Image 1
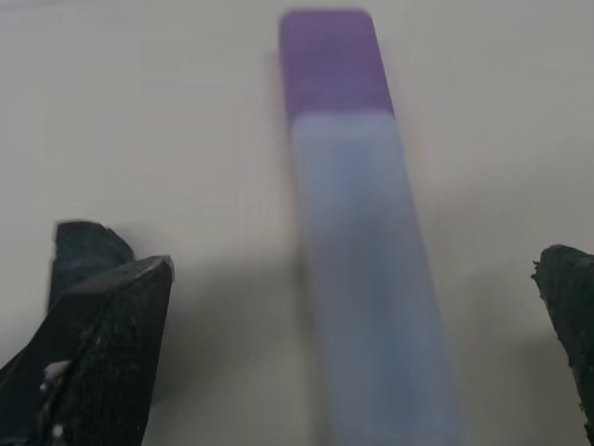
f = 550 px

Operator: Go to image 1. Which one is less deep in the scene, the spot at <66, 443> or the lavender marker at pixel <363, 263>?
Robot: spot at <66, 443>
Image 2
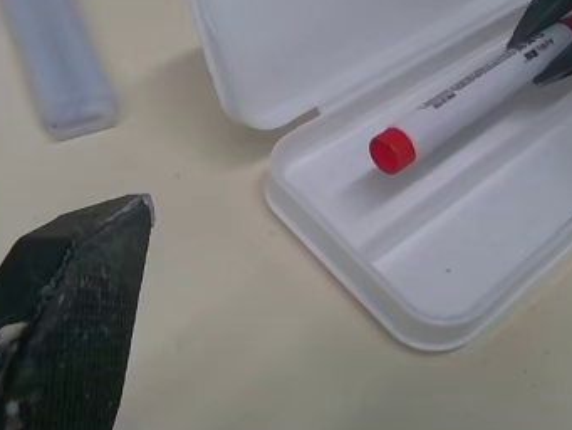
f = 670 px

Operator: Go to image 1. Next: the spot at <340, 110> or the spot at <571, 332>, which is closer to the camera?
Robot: spot at <571, 332>
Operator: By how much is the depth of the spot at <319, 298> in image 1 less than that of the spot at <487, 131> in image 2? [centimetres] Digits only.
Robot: 13.0
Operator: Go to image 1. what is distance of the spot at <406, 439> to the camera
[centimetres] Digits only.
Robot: 9.9
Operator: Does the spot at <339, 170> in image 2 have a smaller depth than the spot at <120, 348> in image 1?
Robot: No
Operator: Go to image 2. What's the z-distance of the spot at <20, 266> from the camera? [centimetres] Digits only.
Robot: 7.6
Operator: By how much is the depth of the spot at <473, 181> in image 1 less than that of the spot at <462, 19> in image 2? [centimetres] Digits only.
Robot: 11.7
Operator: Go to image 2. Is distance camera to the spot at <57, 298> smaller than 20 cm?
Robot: Yes
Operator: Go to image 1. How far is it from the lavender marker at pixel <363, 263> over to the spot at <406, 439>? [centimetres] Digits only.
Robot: 3.6
